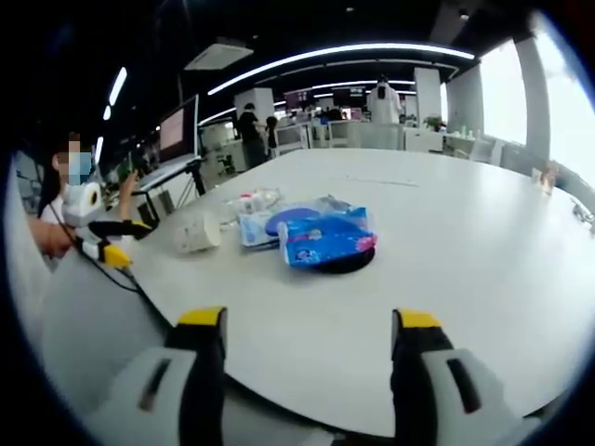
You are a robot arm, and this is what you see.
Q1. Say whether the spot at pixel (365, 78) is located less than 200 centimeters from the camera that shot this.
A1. no

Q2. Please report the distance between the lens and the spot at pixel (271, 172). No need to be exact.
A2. about 79 centimeters

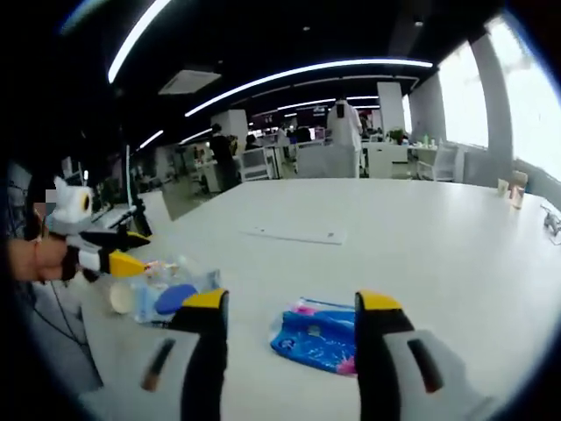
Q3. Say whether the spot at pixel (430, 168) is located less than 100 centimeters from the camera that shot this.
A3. no

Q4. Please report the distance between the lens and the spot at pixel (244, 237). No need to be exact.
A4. about 52 centimeters

